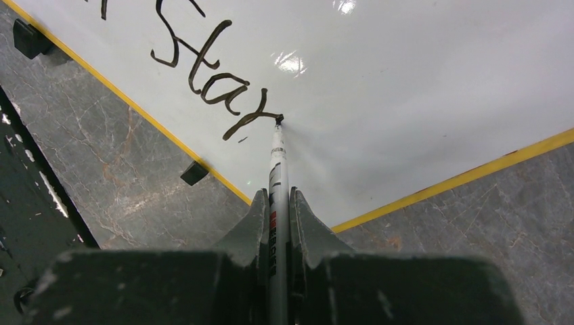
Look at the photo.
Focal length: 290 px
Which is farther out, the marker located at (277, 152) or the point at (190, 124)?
point at (190, 124)
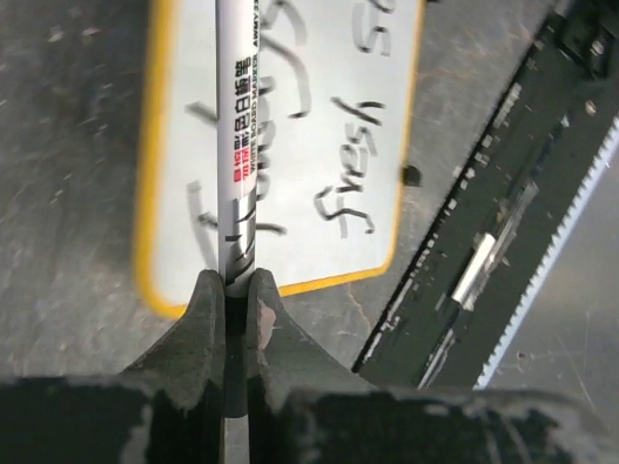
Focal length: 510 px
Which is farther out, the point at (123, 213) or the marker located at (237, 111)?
point at (123, 213)
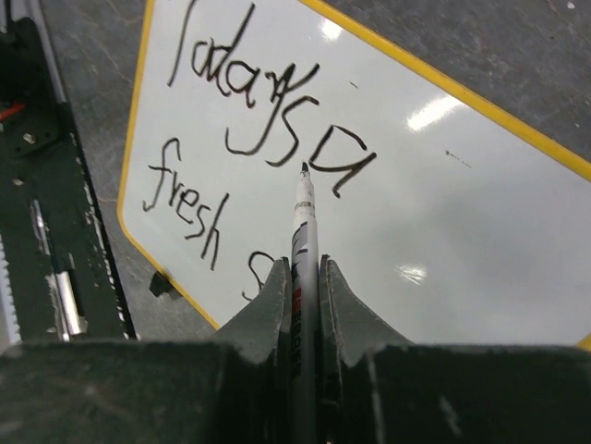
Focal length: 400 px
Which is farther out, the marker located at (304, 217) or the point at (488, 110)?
point at (488, 110)
